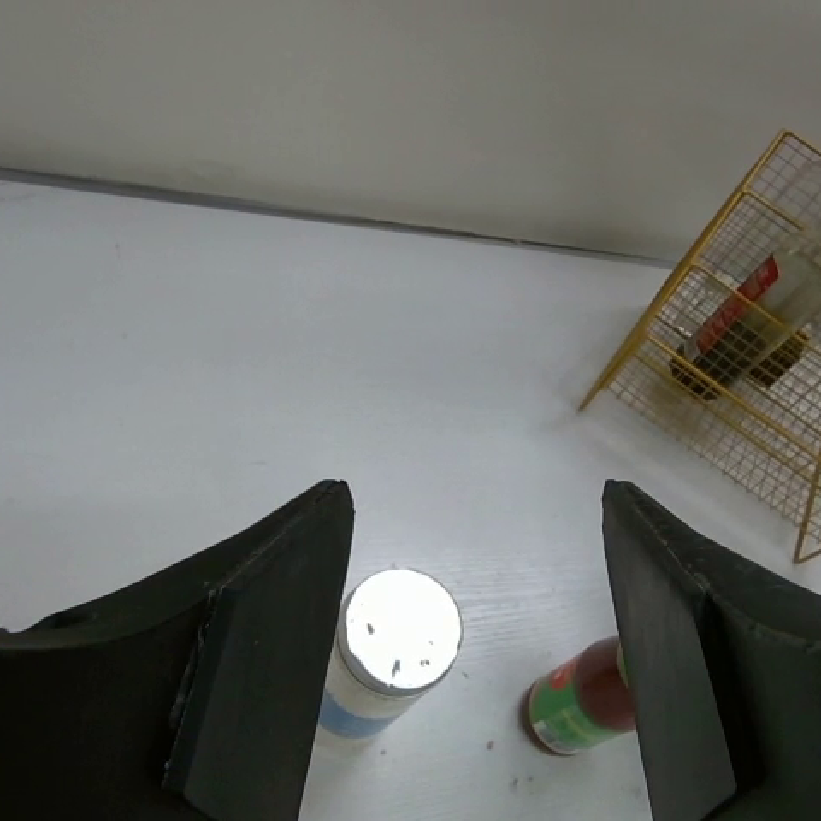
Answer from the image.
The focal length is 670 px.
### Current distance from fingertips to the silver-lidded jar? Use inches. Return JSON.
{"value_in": 6.9}

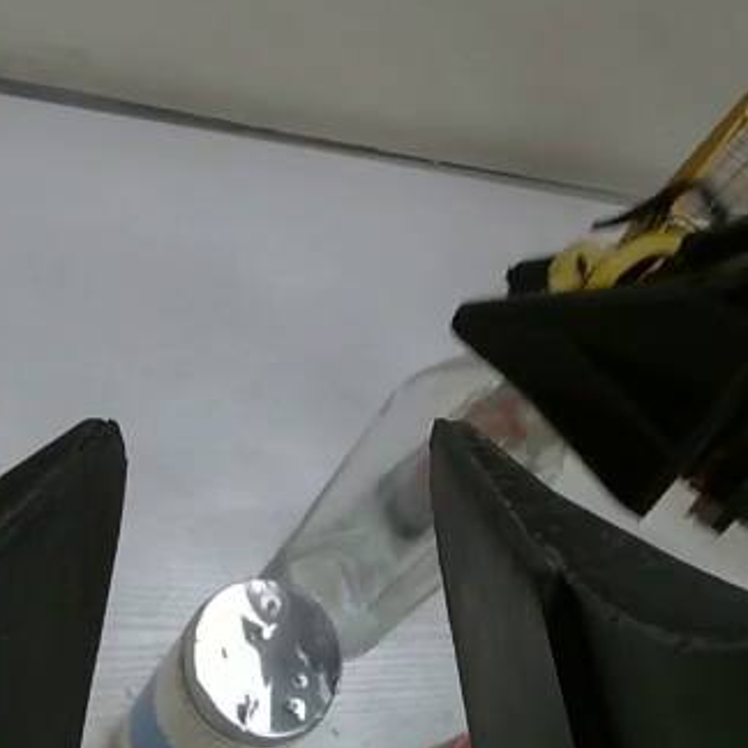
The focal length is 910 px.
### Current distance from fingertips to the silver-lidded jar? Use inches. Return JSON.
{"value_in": 7.4}

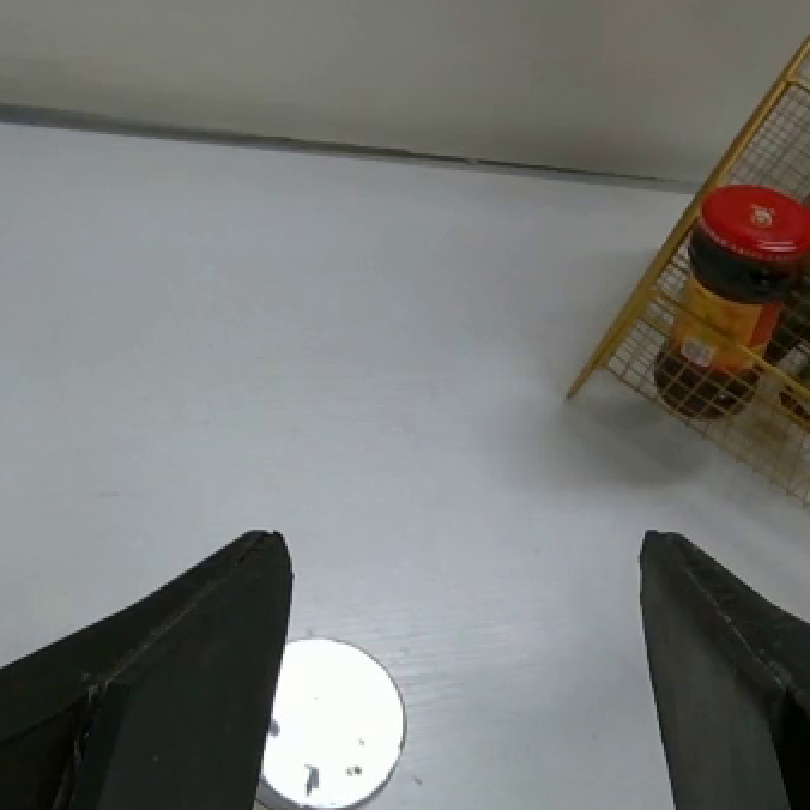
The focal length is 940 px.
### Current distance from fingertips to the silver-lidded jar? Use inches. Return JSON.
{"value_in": 6.7}

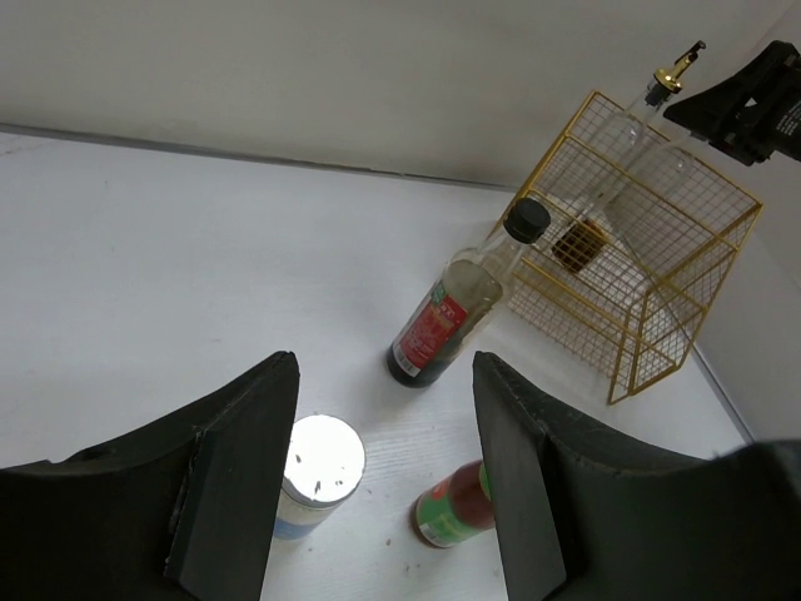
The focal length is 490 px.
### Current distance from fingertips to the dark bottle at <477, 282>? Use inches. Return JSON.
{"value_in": 10.8}

